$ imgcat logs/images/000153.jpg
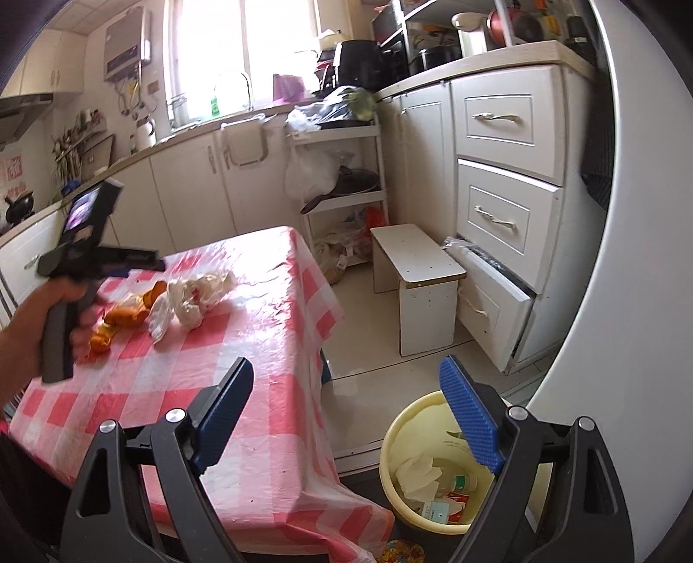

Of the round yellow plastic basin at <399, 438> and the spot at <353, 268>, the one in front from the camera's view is the round yellow plastic basin at <399, 438>.
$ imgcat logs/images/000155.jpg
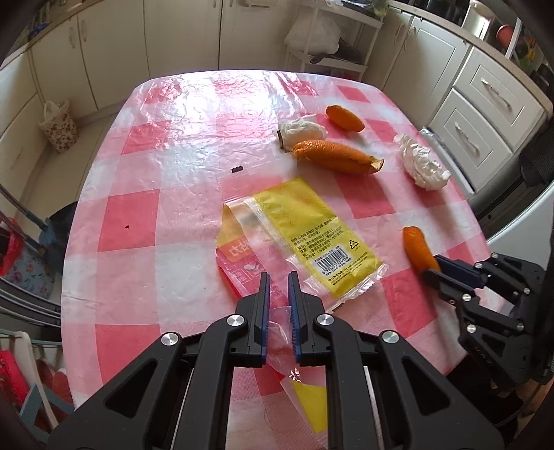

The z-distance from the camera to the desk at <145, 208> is 15.0 centimeters.
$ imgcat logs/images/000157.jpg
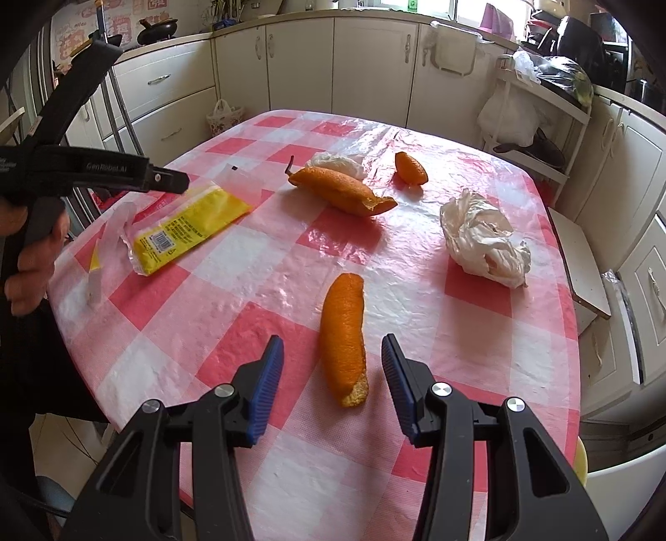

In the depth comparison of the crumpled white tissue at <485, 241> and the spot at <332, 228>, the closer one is the crumpled white tissue at <485, 241>.
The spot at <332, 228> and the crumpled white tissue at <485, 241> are 11.0 centimeters apart.
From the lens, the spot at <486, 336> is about 13.2 centimeters away.
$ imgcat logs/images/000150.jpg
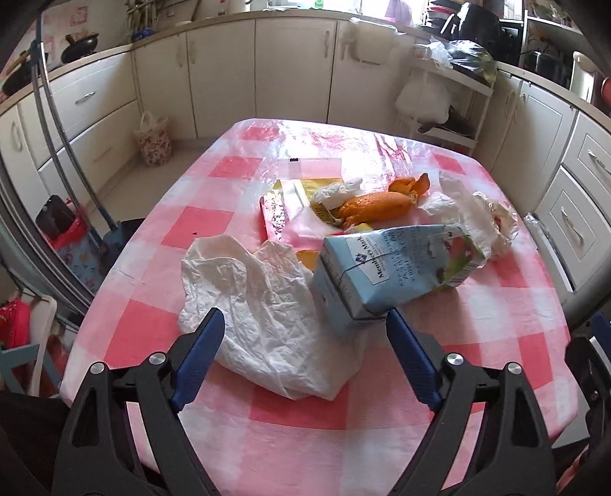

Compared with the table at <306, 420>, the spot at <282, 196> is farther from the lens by 12.8 centimeters.
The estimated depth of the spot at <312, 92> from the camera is 92.5 centimeters.
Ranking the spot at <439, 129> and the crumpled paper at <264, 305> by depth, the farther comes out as the spot at <439, 129>.
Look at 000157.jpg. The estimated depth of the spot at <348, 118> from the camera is 37.8 centimeters.
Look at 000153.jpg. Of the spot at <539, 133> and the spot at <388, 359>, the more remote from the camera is the spot at <388, 359>.
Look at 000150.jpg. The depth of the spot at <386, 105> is 90.5 centimeters.
